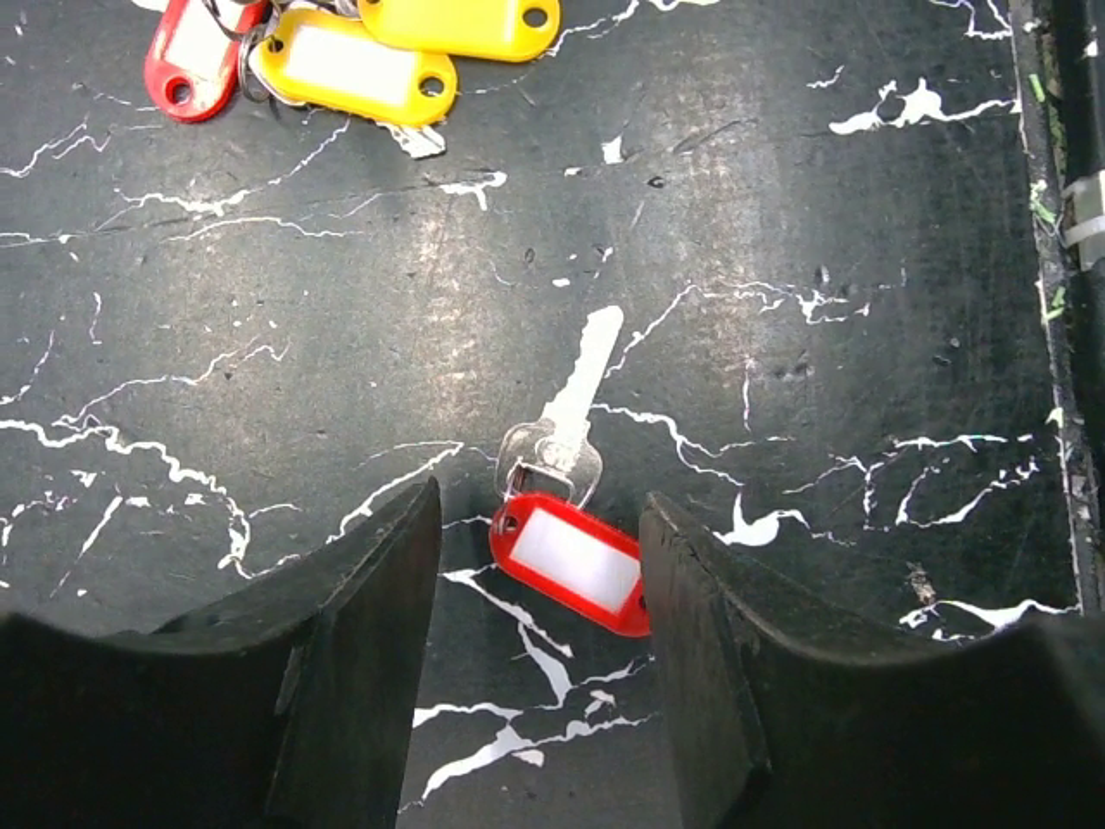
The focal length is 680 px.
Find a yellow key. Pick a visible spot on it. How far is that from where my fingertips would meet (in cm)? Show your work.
Where the fingertips would meet: at (531, 505), depth ≈ 14.9 cm
Yellow key: at (496, 30), depth ≈ 16.1 cm
Forward = object depth - fingertip depth = 16.1 - 14.9 = 1.2 cm
Right of the fingertips ≈ -0.9 cm
Down from the fingertips ≈ -11.2 cm
Straight-line distance = √(forward² + right² + down²) = √(1.2² + (-0.9)² + (-11.2)²) = 11.3 cm
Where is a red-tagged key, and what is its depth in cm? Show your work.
Location: (549, 544)
Edges: (558, 600), (599, 522)
Span in the image = √((599 - 558)² + (600 - 522)²) = 88 px
Actual span ≈ 2.1 cm
Distance from the camera = focal length × actual span / span in the image = 680 × 2.1 / 88 = 16.2 cm
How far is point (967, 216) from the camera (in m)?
0.160
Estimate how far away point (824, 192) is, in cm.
16.1
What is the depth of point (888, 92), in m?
0.160
